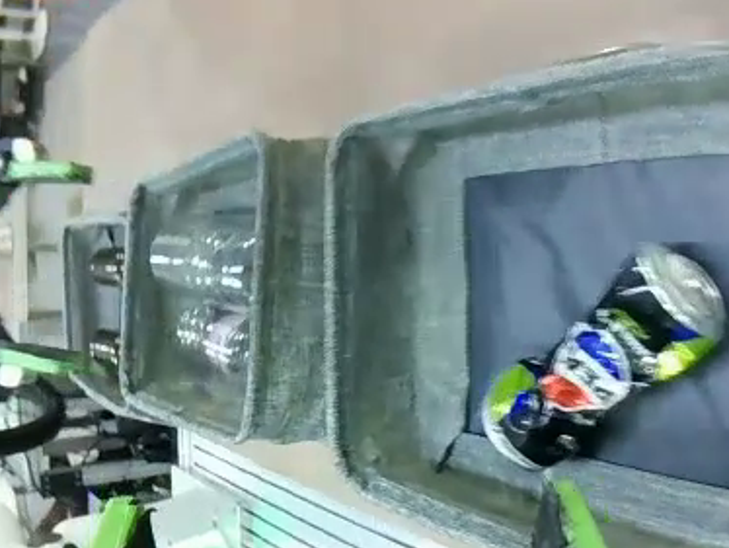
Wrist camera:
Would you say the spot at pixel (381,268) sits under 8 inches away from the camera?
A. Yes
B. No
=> B. No
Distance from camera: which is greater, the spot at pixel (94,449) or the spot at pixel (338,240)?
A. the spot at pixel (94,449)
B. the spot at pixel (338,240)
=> A. the spot at pixel (94,449)
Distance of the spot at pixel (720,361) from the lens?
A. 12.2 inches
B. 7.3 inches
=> A. 12.2 inches
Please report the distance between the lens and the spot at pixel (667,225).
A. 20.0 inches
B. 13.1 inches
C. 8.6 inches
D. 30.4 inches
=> B. 13.1 inches
